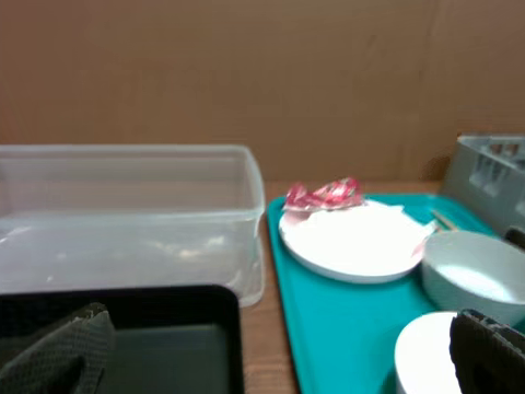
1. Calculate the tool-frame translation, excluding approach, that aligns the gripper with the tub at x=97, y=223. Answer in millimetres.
left: 151; down: 74
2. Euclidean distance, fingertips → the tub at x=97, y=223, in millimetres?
246
